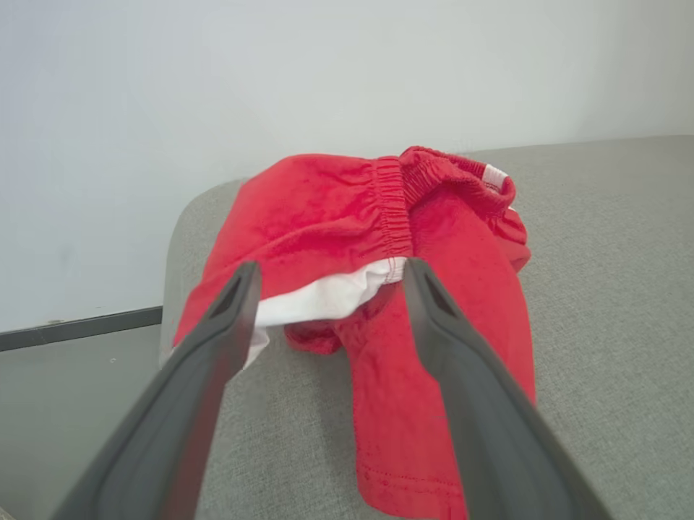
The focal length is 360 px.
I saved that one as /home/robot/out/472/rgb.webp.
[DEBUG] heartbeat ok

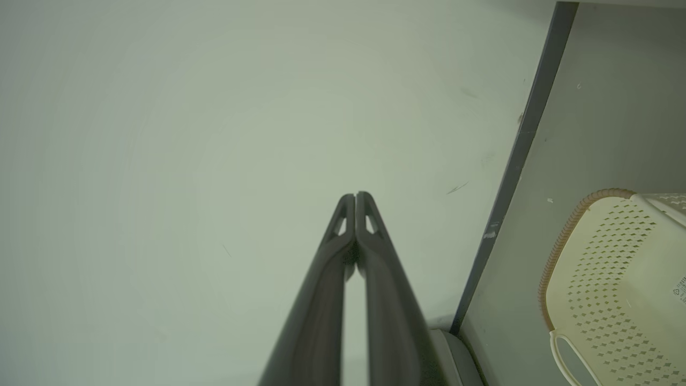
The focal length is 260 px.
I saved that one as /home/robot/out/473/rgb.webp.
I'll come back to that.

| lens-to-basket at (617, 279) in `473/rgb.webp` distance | 41.6 cm |
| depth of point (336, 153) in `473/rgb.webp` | 56.5 cm |
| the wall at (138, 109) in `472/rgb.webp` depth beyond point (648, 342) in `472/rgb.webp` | 14.2 cm |
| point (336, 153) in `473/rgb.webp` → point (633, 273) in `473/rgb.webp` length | 54.2 cm |
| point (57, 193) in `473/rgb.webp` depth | 48.8 cm |
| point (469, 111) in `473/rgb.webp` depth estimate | 57.2 cm |
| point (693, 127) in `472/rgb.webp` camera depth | 73.1 cm |
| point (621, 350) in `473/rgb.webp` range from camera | 36.9 cm |
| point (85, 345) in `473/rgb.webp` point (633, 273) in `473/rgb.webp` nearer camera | point (633, 273) in `473/rgb.webp` |
